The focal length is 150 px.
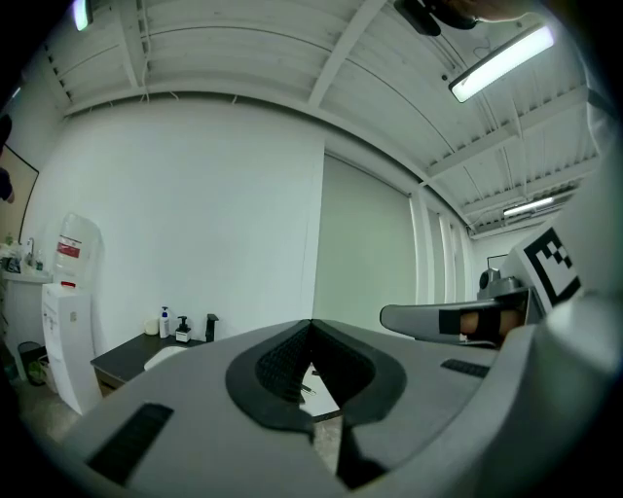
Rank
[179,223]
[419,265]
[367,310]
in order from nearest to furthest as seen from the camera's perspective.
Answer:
[179,223], [367,310], [419,265]

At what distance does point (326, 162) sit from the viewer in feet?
4.67

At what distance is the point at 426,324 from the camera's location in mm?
100

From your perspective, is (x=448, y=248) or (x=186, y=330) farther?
(x=448, y=248)

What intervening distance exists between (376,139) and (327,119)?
1.913ft

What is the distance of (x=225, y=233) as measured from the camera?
796 mm

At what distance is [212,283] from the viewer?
0.72 metres

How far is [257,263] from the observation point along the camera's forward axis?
84.0cm

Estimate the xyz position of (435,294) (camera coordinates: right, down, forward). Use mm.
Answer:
(1870, 696, 1778)

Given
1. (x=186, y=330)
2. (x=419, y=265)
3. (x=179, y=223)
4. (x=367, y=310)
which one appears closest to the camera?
(x=186, y=330)

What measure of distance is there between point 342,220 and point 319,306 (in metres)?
0.78

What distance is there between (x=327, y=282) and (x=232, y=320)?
2.372 ft

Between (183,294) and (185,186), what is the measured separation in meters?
0.67

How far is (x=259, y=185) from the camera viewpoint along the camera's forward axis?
0.93 metres

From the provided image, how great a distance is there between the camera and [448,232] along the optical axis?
87.38 inches

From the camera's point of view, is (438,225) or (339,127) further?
(438,225)

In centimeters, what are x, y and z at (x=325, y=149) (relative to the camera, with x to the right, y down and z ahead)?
(15.7, -111.7, 146.6)

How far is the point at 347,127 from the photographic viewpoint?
4.119 ft

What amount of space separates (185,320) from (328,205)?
1.34m

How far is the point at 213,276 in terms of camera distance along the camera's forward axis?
0.73 metres

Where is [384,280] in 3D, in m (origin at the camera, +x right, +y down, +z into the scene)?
(0.735, 0.330, 1.388)

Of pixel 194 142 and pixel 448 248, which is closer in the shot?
pixel 194 142

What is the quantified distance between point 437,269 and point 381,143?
6.680 ft
